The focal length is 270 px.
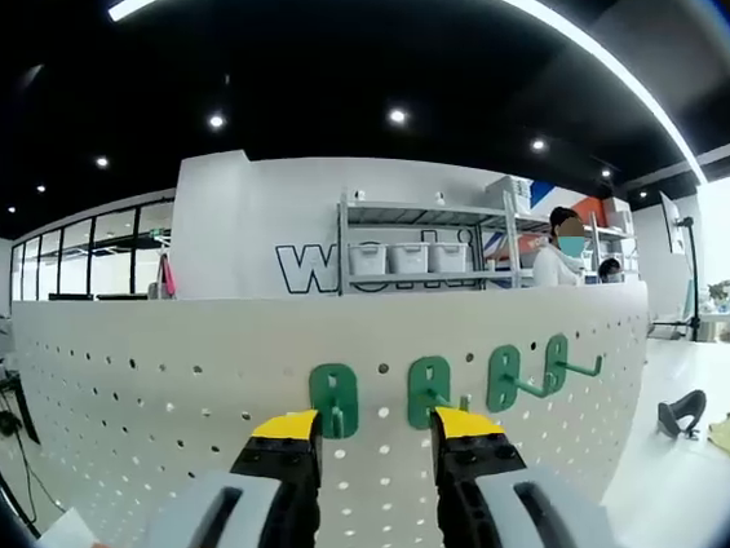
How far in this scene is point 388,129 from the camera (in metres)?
2.521

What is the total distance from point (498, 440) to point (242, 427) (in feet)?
0.423

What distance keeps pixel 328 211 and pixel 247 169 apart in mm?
970

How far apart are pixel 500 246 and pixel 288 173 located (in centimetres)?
235.0

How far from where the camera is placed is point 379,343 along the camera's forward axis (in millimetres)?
138

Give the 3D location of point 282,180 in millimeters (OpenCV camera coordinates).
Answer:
(-824, -935, 2527)

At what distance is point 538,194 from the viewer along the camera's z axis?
302.7 centimetres

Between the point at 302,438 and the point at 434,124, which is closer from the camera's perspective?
the point at 302,438

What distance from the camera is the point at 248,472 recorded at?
0.194 feet

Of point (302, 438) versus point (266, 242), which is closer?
point (302, 438)

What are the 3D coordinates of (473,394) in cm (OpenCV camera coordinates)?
(6.5, 7.2, 14.4)

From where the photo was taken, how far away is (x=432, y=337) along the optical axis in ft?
0.467

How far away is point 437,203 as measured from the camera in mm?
2166

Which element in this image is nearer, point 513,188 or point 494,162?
point 513,188

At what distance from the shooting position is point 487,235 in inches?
109.64

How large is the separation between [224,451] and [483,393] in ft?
0.532

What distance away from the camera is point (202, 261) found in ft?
7.177

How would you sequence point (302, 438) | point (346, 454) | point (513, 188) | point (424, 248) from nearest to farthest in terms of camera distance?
point (302, 438), point (346, 454), point (424, 248), point (513, 188)

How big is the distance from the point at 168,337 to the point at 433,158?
10.511ft

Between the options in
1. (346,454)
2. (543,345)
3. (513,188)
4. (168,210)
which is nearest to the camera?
(346,454)

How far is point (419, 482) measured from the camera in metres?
0.135

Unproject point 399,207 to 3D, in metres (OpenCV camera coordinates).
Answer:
(0.276, -0.531, 2.124)

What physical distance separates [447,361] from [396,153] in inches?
118.57
